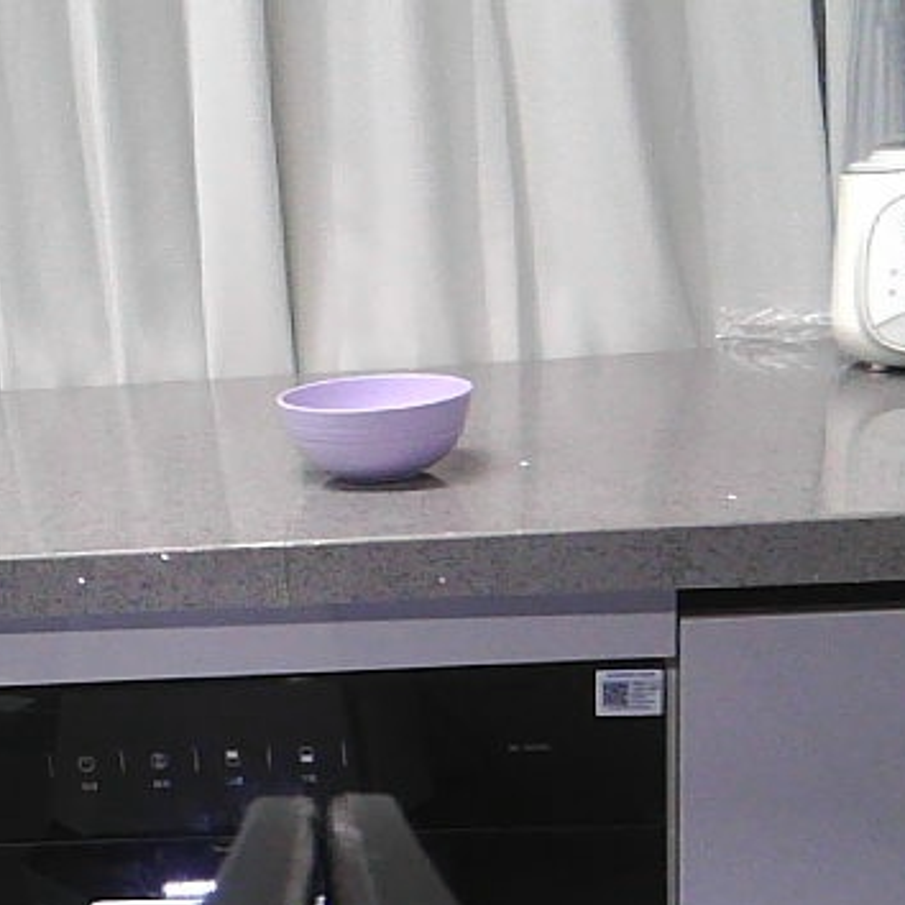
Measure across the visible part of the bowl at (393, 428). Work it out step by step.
True span ~ 11.3 cm
Edges: (287, 428), (461, 428)
Span in pixels = 461 - 287 = 174 px
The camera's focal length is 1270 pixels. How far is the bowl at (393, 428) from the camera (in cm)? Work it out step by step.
Distance from the camera = focal length * true span / span in pixels = 1270 * 11.3 / 174 = 82.5 cm
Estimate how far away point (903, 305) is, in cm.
102.8
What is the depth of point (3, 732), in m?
0.802
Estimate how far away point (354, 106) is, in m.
1.276
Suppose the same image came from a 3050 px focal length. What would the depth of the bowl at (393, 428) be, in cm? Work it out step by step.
Distance from the camera = focal length * true span / span in pixels = 3050 * 11.3 / 174 = 198.1 cm
